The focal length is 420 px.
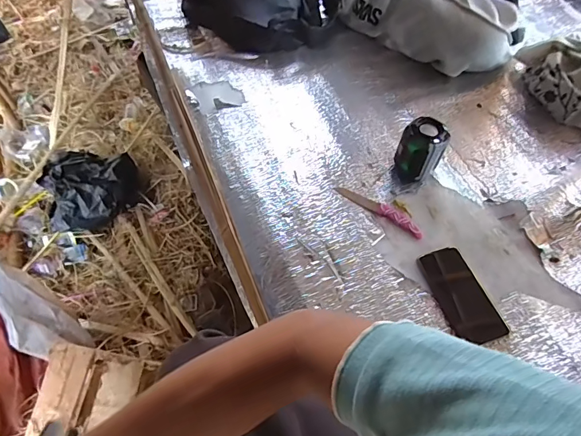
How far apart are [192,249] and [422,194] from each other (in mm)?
780

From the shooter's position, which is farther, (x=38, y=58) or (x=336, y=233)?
(x=38, y=58)

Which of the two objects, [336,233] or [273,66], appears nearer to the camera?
[336,233]

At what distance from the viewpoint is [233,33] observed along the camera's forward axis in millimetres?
1107

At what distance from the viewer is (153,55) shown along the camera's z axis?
1052mm

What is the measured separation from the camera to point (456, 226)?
0.76 meters

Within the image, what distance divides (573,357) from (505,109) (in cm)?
58.9

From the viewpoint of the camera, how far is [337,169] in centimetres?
83.6

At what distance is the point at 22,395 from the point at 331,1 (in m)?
1.24

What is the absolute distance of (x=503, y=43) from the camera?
36.78 inches

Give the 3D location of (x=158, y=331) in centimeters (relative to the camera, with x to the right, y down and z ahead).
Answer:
(-36.9, 31.7, 117.2)

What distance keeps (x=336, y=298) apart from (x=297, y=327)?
375 mm

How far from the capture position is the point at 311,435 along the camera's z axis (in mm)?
373

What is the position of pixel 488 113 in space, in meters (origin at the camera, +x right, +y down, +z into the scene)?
(0.458, -0.240, 0.970)

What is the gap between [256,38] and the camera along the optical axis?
3.556ft

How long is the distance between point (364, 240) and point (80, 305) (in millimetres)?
951

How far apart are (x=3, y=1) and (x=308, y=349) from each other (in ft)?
8.24

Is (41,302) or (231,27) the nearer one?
(41,302)

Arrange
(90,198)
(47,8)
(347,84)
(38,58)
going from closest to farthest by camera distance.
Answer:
(347,84)
(90,198)
(38,58)
(47,8)

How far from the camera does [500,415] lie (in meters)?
0.18

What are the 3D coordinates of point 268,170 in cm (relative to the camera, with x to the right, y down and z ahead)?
(-4.5, -9.4, 83.7)

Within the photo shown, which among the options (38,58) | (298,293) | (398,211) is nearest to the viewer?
(298,293)

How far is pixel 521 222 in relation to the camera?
77.0 centimetres
